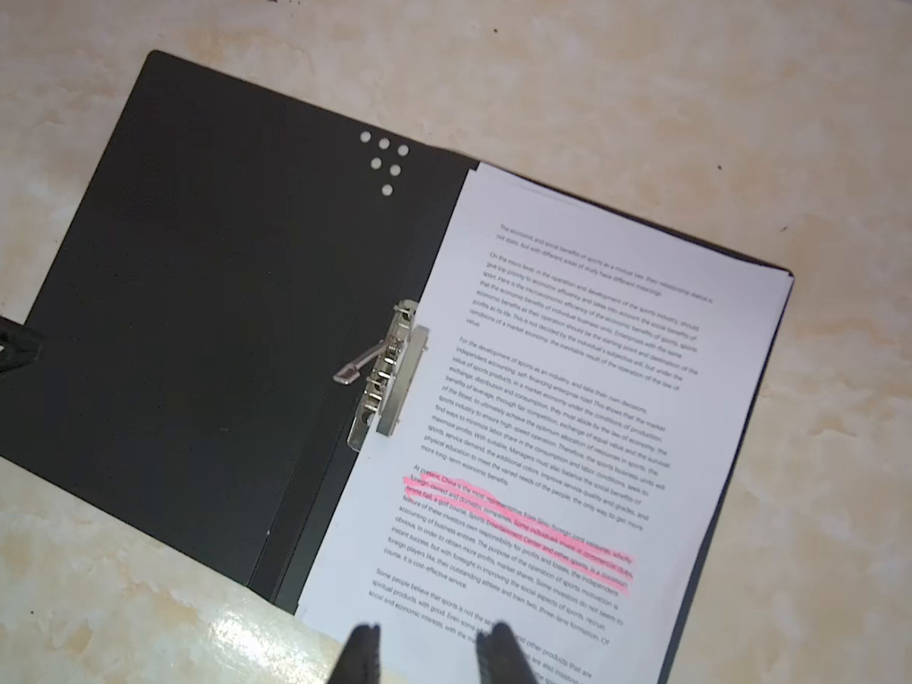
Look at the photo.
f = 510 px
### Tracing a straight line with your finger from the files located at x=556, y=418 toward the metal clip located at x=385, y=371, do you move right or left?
left

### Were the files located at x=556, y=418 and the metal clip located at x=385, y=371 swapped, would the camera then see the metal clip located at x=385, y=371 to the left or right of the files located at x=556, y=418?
right

